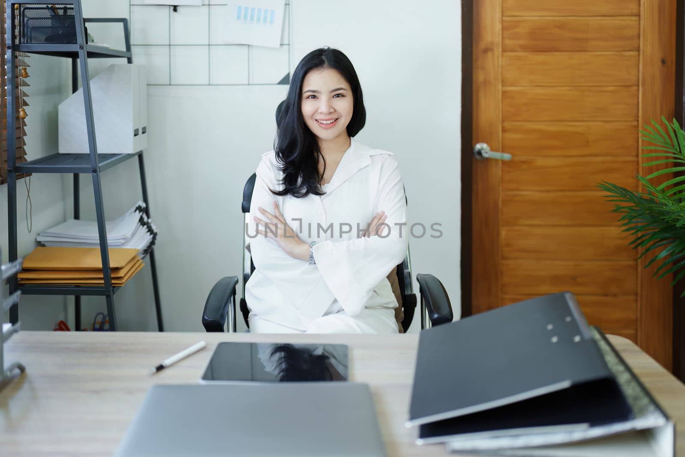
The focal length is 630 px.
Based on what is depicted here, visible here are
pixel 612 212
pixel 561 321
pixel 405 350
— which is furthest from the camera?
pixel 612 212

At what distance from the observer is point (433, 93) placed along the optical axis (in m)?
2.58

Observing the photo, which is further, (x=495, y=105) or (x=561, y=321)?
(x=495, y=105)

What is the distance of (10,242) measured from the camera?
6.48 ft

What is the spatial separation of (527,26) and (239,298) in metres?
1.65

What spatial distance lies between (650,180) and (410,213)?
1.01 meters

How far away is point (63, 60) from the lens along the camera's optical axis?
2529 millimetres

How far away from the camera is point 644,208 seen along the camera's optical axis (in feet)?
7.11

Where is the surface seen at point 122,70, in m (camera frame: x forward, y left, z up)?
(2.29, 0.80, 0.57)

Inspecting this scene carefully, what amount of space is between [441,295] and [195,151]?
1.39m

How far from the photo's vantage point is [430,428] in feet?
2.53

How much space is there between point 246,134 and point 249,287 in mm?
888

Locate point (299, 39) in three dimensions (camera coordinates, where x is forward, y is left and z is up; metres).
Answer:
(2.54, 0.17, 0.76)

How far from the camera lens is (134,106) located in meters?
2.34

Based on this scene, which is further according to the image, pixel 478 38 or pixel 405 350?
pixel 478 38

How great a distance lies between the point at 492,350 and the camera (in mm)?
843

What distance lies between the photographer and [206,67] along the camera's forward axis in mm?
2557

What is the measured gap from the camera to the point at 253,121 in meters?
2.59

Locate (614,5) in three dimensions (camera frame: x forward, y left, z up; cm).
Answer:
(256, -110, 91)

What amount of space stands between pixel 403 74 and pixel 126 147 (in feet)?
3.69

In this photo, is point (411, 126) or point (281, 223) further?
point (411, 126)

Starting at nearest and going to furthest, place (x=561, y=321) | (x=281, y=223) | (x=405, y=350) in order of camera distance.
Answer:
(x=561, y=321) → (x=405, y=350) → (x=281, y=223)

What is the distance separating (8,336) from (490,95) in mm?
2136
